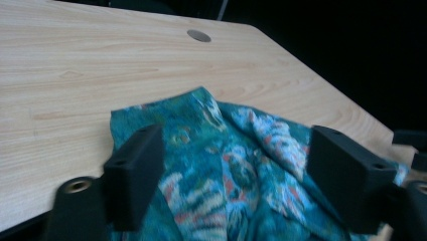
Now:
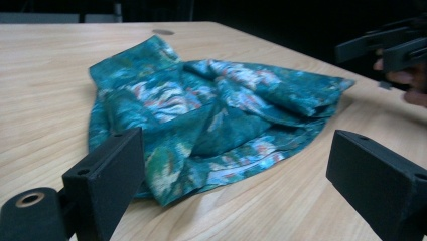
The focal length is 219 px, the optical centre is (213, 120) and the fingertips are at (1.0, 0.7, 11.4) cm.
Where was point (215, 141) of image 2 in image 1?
out of view
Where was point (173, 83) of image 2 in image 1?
[215, 184]
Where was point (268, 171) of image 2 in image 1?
out of view
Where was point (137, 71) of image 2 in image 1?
[170, 134]
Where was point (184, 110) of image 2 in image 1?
[225, 239]
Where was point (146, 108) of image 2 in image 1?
[177, 227]
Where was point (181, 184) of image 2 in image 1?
out of view
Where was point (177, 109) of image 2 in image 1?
[216, 237]
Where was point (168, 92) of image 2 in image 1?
[208, 203]
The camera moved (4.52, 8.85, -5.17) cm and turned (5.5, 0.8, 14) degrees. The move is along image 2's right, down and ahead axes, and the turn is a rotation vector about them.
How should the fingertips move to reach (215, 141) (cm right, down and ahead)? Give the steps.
Same point in image 1: out of view, so can't triangulate
Estimated depth ~ 18.5 cm
Right of the camera = (x - centre x) * depth / focal length = (215 - 213) * 18.5 / 219 = 0.2 cm
Down from the camera = (y - centre y) * depth / focal length = (141 - 120) * 18.5 / 219 = 1.8 cm
Offset = (right, down, depth) - fingertips = (0.2, 1.8, 18.5) - (1.0, 0.7, 11.4) = (-0.8, 1.1, 7.1) cm
Would closing now pinch that exact spot? no
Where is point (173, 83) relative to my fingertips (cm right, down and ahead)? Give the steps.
Same point in image 1: (215, 184)
Lens distortion: small
Corrected for the turn = (215, 184) rotated by (-5.5, -0.8, -14) degrees = (231, 205)
Shift in y = 205 - 83 = 122 px
Pixels from centre = 205 - 120 = 85 px
Depth = (focal length * move down - pixels from centre * move ahead) / shift = (219 * 8.85 - 85 * (-5.17)) / 122 = (1938.15 - (-439.45)) / 122 = 2377.6 / 122 = 19.5 cm
Right of the camera = (x - centre x) * depth / focal length = (173 - 213) * 19.5 / 219 = -3.6 cm
Down from the camera = (y - centre y) * depth / focal length = (83 - 120) * 19.5 / 219 = -3.3 cm
Offset = (right, down, depth) - fingertips = (-3.6, -3.3, 19.5) - (1.0, 0.7, 11.4) = (-4.6, -4.0, 8.1) cm
Would closing now pinch that exact spot? no
